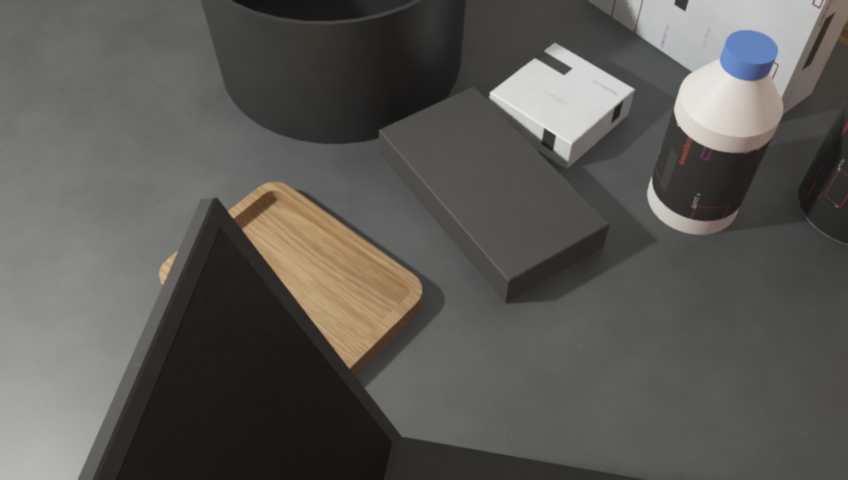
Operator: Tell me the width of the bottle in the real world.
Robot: Best guess: 6.1 cm.
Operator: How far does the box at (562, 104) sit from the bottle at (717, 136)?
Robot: Approximately 13.9 cm.
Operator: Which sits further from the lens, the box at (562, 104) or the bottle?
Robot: I think the box.
